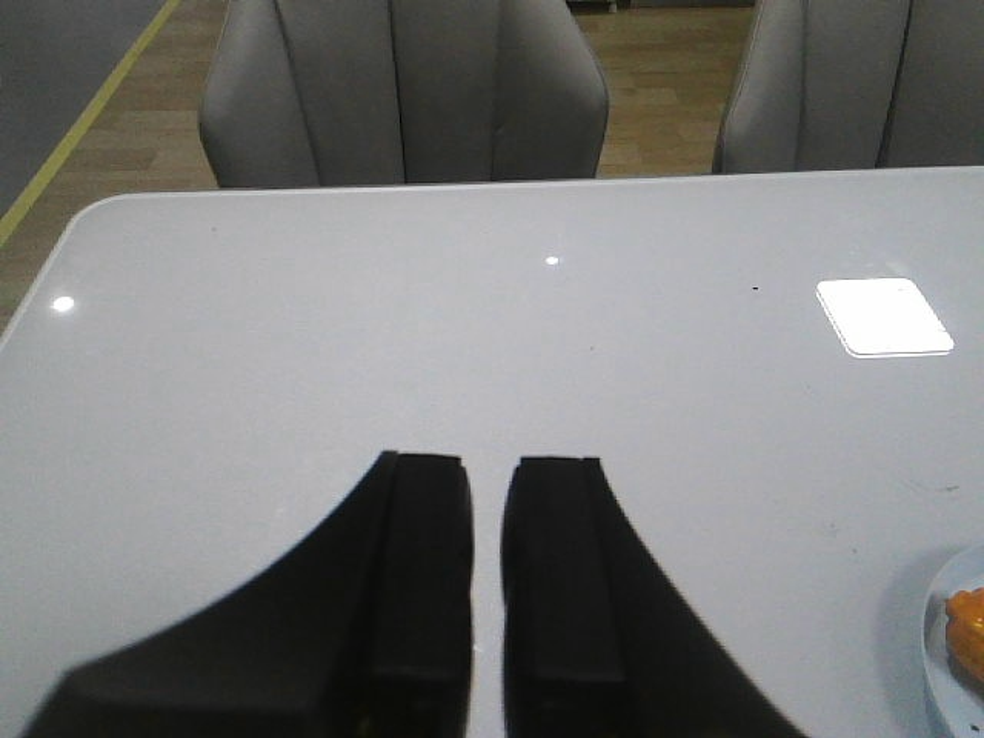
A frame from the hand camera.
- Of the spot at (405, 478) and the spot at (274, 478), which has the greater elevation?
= spot at (405, 478)
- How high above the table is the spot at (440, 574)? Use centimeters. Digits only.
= 33.6
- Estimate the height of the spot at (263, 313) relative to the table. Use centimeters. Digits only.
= 0.0
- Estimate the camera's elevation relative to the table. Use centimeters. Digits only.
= 41.6
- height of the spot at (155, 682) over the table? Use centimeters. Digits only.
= 35.5
